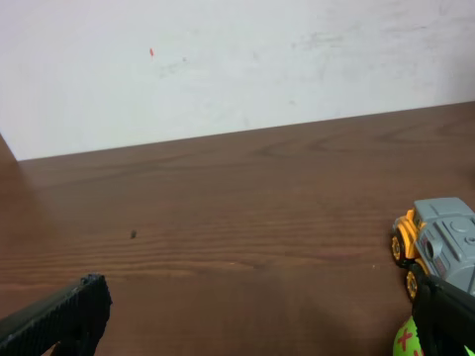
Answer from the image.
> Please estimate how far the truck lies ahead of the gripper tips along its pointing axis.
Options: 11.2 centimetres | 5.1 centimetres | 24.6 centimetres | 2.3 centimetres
11.2 centimetres
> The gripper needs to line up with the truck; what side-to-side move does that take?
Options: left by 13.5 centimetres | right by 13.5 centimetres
right by 13.5 centimetres
